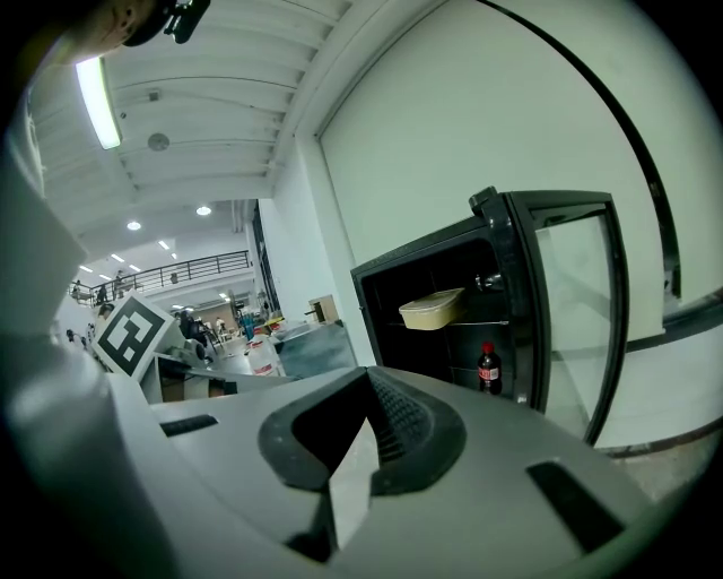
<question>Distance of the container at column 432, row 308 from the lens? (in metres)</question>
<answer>0.323</answer>
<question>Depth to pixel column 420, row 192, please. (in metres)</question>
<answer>0.814</answer>
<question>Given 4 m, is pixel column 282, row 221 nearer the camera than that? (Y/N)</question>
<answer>Y</answer>
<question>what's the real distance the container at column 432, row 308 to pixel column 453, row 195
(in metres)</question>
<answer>0.661</answer>
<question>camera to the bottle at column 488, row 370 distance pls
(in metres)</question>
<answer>0.361</answer>
